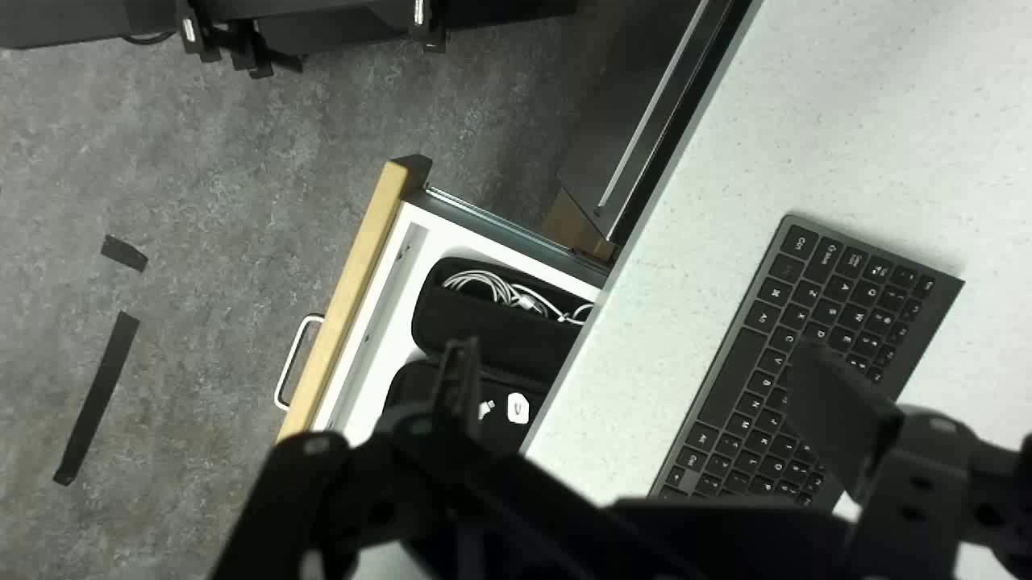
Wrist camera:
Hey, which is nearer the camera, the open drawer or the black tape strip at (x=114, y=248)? open drawer
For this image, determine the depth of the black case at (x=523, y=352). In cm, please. 59.2
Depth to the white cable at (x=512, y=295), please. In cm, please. 58.5
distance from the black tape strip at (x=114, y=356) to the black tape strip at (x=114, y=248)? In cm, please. 26.0
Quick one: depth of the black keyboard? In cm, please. 44.3
